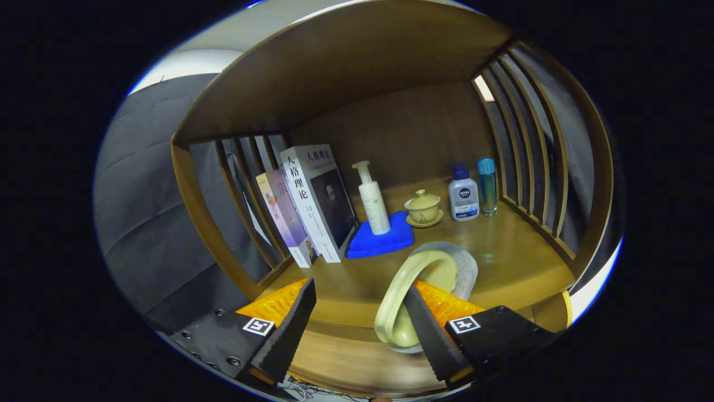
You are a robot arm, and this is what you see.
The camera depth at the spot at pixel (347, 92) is 314 millimeters.
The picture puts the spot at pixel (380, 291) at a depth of 244 millimeters.
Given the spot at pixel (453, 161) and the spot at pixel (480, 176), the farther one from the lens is the spot at pixel (453, 161).
